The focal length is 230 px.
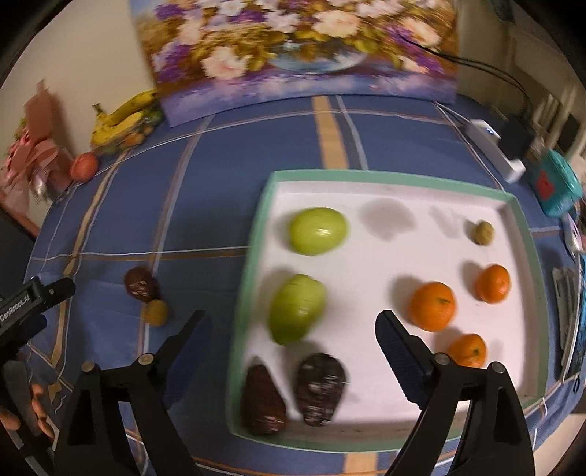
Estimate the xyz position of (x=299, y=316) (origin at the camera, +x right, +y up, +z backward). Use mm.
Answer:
(5, -42, -141)

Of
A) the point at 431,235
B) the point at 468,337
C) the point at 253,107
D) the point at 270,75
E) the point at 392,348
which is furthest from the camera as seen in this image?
the point at 253,107

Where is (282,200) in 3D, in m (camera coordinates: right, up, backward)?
(-0.010, 0.051, -0.222)

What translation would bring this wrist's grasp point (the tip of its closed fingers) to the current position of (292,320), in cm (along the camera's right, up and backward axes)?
(-0.1, -0.8, -1.2)

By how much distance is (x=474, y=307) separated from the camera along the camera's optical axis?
148mm

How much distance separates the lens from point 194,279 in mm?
202

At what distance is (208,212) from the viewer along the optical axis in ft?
0.771

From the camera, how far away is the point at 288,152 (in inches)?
10.08

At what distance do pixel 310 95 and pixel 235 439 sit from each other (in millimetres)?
476

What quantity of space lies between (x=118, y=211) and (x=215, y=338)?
0.267 m

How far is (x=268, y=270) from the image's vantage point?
192 millimetres

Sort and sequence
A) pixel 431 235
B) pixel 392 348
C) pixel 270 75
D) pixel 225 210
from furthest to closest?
1. pixel 270 75
2. pixel 225 210
3. pixel 431 235
4. pixel 392 348

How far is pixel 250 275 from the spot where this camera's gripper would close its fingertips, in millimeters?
55

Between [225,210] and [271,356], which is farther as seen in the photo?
[225,210]

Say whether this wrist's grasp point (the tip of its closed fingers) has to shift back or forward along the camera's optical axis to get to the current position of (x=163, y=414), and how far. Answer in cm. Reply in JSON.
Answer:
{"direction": "back", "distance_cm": 8.6}

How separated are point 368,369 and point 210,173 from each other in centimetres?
27.4

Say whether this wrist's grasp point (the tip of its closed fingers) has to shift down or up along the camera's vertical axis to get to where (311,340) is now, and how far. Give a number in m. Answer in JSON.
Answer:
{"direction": "down", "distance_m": 0.032}

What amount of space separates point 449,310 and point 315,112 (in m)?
0.313

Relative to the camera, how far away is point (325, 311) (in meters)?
0.171

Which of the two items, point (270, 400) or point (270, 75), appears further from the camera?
point (270, 75)

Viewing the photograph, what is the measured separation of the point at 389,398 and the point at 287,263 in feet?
0.464

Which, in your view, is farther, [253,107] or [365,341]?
[253,107]

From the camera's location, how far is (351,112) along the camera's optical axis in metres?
0.284

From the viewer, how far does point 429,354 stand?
6.9 centimetres

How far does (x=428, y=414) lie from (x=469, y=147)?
0.365 meters

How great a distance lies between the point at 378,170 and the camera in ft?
0.738

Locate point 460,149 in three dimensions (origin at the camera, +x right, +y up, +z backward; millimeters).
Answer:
(244, 148, -233)
